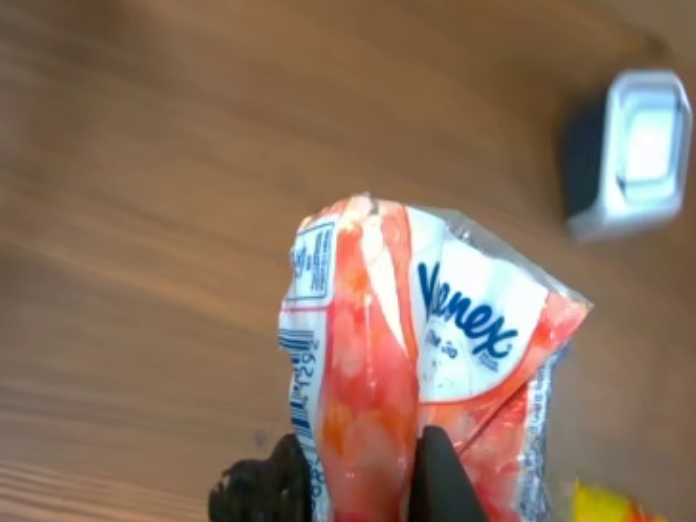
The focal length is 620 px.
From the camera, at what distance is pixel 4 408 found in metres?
0.377

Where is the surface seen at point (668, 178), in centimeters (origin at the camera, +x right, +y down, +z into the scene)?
(26.6, -6.8, 50.2)

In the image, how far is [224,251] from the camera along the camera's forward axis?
0.430 metres

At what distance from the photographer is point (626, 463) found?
0.544 metres

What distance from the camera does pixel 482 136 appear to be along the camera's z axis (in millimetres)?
514

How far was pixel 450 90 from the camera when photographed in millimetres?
506

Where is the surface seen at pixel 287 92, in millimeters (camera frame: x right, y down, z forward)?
(-44, -124, 455)

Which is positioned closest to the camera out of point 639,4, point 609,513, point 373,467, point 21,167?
point 373,467

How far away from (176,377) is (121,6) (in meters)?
0.251

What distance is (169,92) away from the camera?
1.393 feet

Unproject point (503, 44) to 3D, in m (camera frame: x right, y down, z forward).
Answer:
(0.135, -0.187, 0.528)

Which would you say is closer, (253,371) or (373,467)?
(373,467)

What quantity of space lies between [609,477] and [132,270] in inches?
16.93

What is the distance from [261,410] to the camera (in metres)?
0.432

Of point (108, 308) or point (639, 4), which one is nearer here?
point (108, 308)

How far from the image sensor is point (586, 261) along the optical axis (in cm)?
54.4

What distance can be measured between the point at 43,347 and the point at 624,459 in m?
0.476

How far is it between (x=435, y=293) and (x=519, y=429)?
27mm

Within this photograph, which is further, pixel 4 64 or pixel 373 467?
pixel 4 64

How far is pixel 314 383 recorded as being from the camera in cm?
8.8

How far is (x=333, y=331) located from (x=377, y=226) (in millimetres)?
16

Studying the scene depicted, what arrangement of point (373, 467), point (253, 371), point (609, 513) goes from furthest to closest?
point (609, 513) > point (253, 371) > point (373, 467)

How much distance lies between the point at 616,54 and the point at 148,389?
50.3 centimetres
